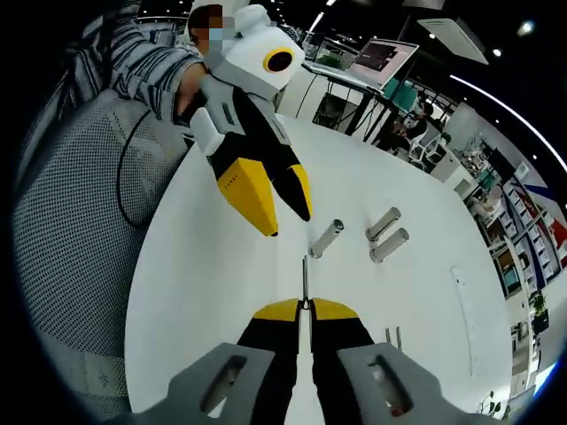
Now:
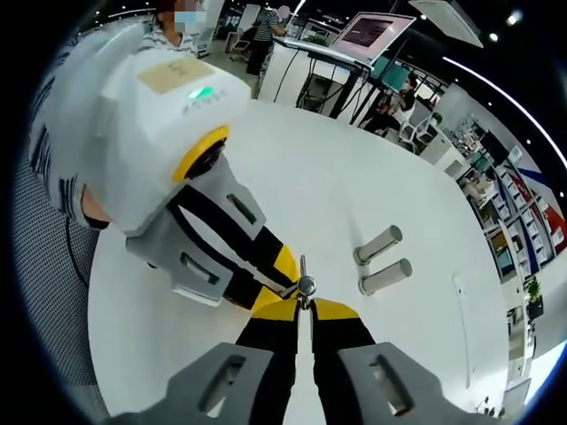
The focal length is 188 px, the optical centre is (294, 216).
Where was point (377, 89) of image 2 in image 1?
[389, 110]
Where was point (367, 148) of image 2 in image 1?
[376, 161]
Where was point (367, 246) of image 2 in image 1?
[374, 227]
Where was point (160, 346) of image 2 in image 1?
[214, 284]
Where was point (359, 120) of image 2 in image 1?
[372, 139]
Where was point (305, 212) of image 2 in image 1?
[329, 200]
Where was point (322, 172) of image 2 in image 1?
[341, 175]
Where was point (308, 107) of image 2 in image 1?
[325, 124]
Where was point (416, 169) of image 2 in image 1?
[420, 181]
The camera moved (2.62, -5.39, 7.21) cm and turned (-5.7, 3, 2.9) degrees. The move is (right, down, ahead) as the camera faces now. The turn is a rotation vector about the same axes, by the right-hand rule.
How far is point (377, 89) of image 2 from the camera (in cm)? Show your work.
Same point in image 1: (389, 110)
Lens distortion: too large to triangulate
Depth by eye: about 144.5 cm
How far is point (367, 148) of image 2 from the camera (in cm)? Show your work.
Same point in image 1: (376, 161)
Lens distortion: too large to triangulate
Depth by eye: about 40.5 cm
